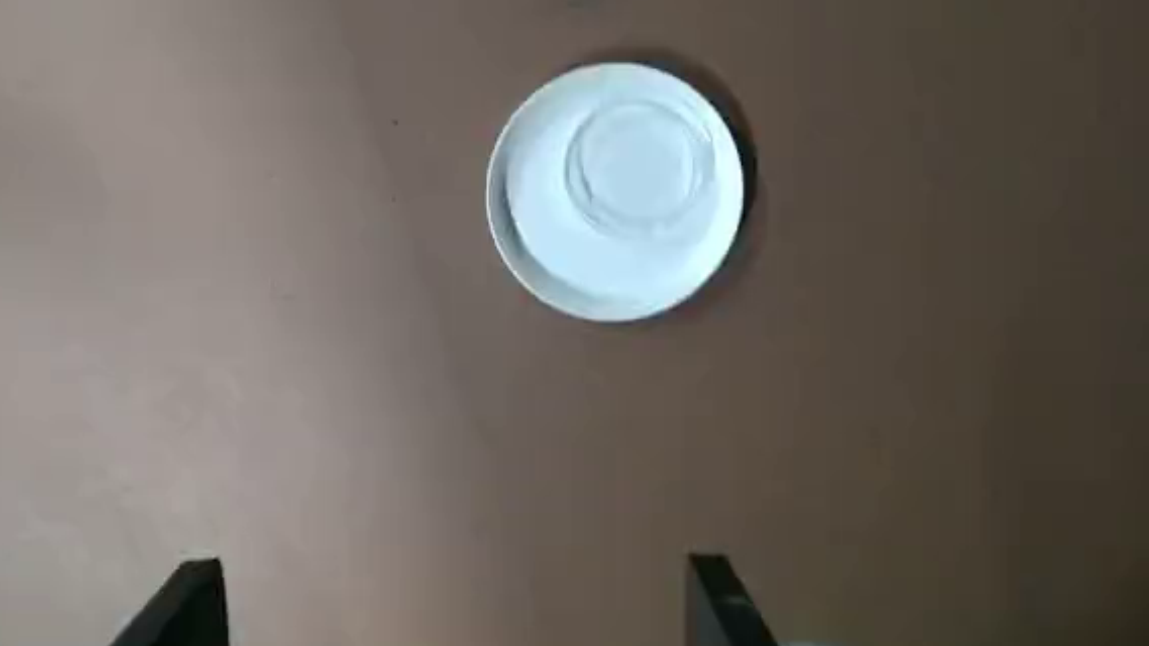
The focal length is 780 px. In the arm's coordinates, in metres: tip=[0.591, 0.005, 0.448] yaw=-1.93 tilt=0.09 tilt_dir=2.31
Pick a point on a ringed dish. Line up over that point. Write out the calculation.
Ringed dish: pixel (616, 190)
Where the gripper would land: (520, 248)
Offset right in the picture ~ 0.071 m
Offset up in the picture ~ 0.043 m
Picture right, in the arm's axes = (cos(yaw), sin(yaw)) = (cos(-1.93), sin(-1.93)) = (-0.352, -0.936)
Picture up, in the arm's axes = (-sin(yaw), cos(yaw)) = (0.936, -0.352)
Move = offset right * picture right + offset up * picture up = 0.071 * (-0.352, -0.936) + 0.043 * (0.936, -0.352) = (0.015, -0.082) m
Goal = tip + move = (0.591, 0.005) + (0.015, -0.082) = (0.606, -0.077) m
Distance to move = sqrt(0.015**2 + (-0.082)**2) = 0.083 m
Lined up before the move (within 0.02 m)? 0.083 >= 0.02, so no
